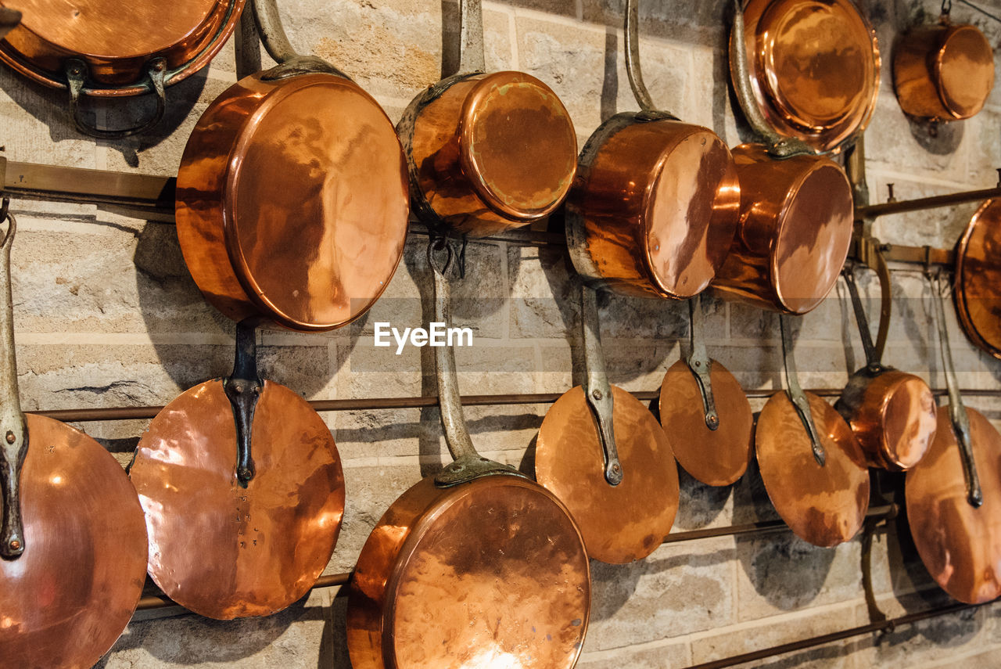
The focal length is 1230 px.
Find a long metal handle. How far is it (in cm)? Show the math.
Position in the image: (956, 401)
Opposite edges: (936, 272), (976, 505)
Span in pixels = √((976 − 936)² + (505 − 272)²) = 236 px
True span ≈ 30.2 cm
Distance from the camera = focal length × true span ÷ span in pixels = 1230 × 30.2 ÷ 236 = 157.4 cm
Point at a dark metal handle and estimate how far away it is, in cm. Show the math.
Position in the image: (799, 393)
Opposite edges: (779, 315), (821, 465)
Span in pixels = √((821 − 779)² + (465 − 315)²) = 156 px
True span ≈ 18.3 cm
Distance from the camera = focal length × true span ÷ span in pixels = 1230 × 18.3 ÷ 156 = 144.3 cm
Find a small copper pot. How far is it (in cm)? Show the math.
Position in the image: (943, 71)
Opposite edges: (896, 90), (993, 51)
Span in pixels = √((993 − 896)² + (90 − 51)²) = 105 px
True span ≈ 13.7 cm
Distance from the camera = focal length × true span ÷ span in pixels = 1230 × 13.7 ÷ 105 = 160.5 cm
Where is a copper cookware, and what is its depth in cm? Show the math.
Position in the image: (811, 462)
Opposite edges: (781, 318), (837, 544)
Span in pixels = √((837 − 781)² + (544 − 318)²) = 233 px
True span ≈ 27.0 cm
Distance from the camera = focal length × true span ÷ span in pixels = 1230 × 27.0 ÷ 233 = 142.5 cm
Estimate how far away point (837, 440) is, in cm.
145.9
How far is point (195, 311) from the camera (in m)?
1.129
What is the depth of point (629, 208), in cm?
125.2
